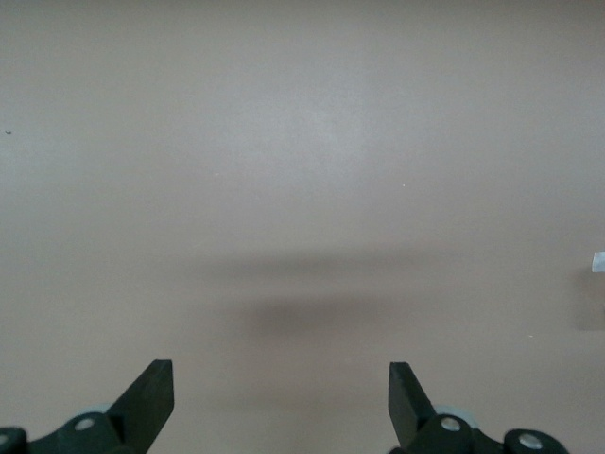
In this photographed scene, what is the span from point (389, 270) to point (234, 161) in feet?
0.924

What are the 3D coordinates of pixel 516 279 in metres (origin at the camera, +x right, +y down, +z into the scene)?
(0.319, 0.073, 0.550)

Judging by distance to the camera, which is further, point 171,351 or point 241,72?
point 171,351

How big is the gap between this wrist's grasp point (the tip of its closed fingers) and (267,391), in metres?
0.465

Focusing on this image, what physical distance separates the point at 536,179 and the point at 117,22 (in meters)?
0.642

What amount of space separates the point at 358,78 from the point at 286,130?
0.126m

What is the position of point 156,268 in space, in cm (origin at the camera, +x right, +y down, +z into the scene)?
(-22.9, 5.7, 56.2)

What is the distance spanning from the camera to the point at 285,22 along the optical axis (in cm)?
50.9

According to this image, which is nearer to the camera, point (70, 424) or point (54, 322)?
point (70, 424)

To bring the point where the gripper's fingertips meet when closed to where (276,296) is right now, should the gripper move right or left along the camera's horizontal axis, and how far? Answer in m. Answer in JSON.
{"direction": "left", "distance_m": 0.034}

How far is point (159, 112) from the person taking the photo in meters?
0.530

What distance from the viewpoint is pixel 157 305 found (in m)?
0.570

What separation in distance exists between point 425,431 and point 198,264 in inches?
19.62

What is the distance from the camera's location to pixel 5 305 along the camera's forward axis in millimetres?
575

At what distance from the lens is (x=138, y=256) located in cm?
56.0

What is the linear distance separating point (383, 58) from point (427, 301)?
36.1 centimetres

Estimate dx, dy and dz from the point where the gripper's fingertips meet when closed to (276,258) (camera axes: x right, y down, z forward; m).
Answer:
(-0.033, -0.021, 0.391)

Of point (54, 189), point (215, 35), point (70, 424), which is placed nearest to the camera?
point (70, 424)

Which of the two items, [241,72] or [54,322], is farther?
[54,322]

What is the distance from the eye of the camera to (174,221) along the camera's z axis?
1.809 ft

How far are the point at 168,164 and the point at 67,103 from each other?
171 millimetres

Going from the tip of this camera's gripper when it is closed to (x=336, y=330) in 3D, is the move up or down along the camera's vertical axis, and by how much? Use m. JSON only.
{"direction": "down", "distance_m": 0.092}

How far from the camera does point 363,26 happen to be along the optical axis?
507 millimetres

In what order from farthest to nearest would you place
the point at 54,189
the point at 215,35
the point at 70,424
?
the point at 54,189
the point at 215,35
the point at 70,424

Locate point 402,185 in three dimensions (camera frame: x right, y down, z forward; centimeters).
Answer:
(14.1, -6.6, 53.6)

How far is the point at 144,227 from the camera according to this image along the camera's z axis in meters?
0.554

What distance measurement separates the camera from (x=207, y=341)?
57.6cm
